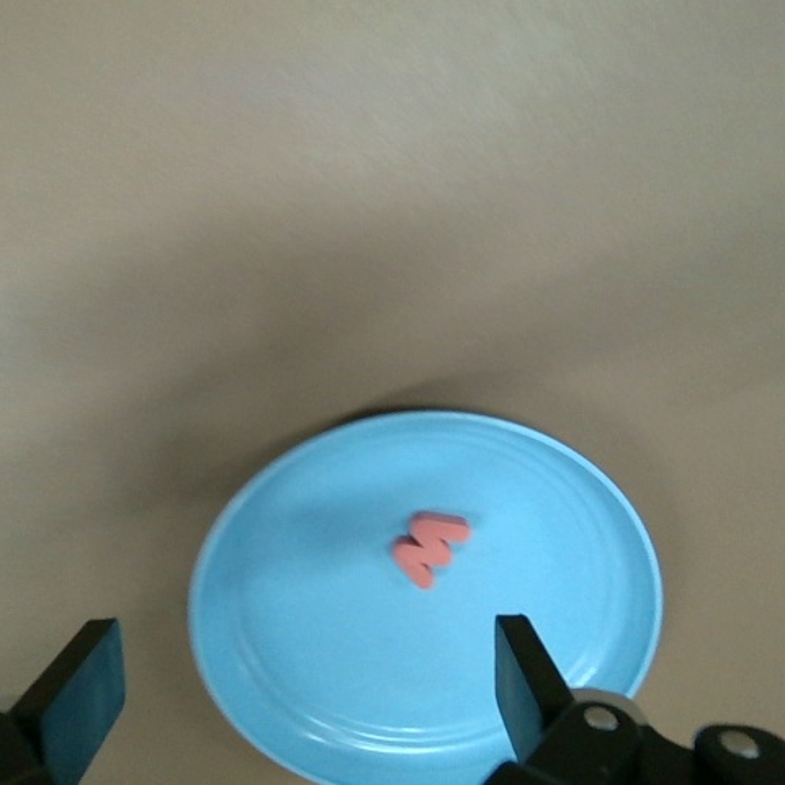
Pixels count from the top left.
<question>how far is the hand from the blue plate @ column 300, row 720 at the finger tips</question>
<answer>16.6 centimetres</answer>
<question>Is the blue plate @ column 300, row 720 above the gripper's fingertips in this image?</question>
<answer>no</answer>
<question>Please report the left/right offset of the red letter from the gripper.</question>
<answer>right: 4.5 centimetres</answer>
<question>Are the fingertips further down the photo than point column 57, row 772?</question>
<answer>no</answer>
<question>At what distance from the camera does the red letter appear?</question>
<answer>26.9 centimetres</answer>
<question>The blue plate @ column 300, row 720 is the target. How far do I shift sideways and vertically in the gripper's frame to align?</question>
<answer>left: 1.2 centimetres, down: 11.0 centimetres</answer>
